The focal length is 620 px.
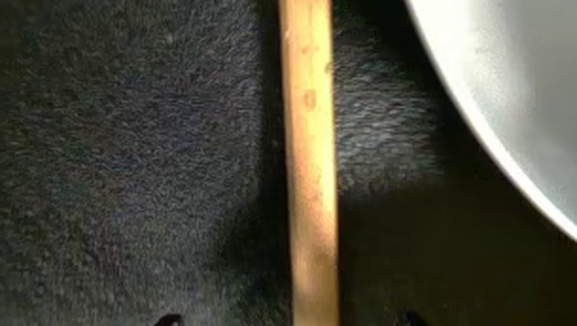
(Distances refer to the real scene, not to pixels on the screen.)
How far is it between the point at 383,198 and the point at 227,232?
2.9cm

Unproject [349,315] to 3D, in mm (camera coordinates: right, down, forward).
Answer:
(11, 29, 118)

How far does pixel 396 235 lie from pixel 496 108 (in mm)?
29

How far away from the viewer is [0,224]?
103 mm

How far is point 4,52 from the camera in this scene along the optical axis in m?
0.10

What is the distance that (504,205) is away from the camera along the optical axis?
11.7cm

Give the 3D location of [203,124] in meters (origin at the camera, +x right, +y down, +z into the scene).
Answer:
(-0.014, -0.007, 0.105)

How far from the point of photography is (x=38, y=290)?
0.351ft

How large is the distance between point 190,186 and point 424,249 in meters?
0.04

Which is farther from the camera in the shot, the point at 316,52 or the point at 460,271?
the point at 460,271

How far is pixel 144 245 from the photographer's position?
0.355ft

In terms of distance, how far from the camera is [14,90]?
98 millimetres

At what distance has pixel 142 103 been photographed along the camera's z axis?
10.2cm

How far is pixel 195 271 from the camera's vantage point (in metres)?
0.11

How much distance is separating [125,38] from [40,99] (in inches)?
0.67

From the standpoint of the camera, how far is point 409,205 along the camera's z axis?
0.374ft

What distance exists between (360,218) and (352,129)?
0.02 metres

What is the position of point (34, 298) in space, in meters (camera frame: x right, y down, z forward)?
(-0.044, 0.023, 0.107)
